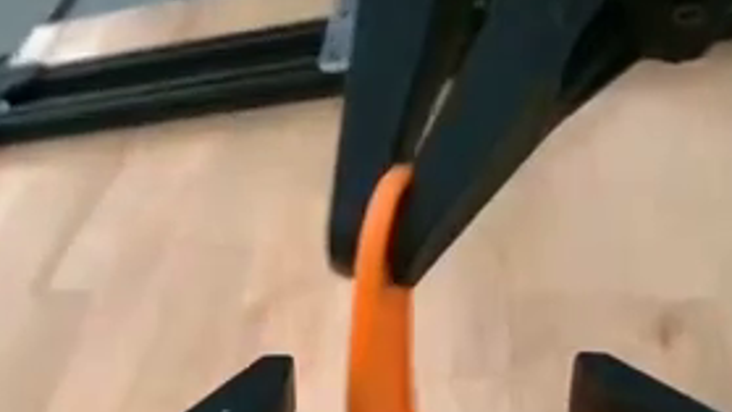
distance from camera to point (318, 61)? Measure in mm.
573 millimeters

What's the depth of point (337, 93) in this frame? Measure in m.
0.574 meters

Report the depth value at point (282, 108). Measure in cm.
58.0 centimeters

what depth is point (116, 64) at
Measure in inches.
25.5 inches

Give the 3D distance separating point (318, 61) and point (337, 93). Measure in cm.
2.4 centimeters

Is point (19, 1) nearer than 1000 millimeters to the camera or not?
No

